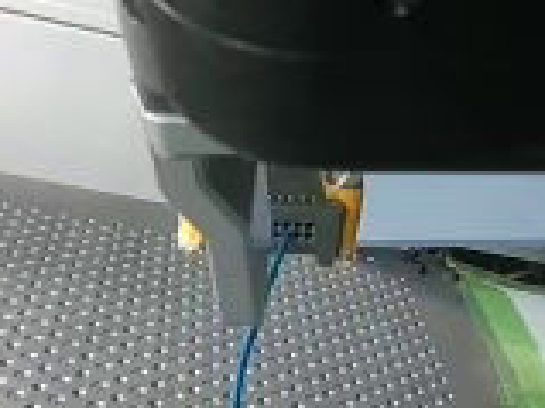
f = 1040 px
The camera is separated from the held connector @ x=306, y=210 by 358 mm.
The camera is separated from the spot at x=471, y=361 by 695 mm.
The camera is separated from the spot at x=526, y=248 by 843 mm.
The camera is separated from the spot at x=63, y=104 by 1258 mm.
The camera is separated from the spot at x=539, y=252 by 905 mm.
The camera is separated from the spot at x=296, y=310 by 714 mm.
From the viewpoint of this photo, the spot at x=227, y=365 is 621 mm away.
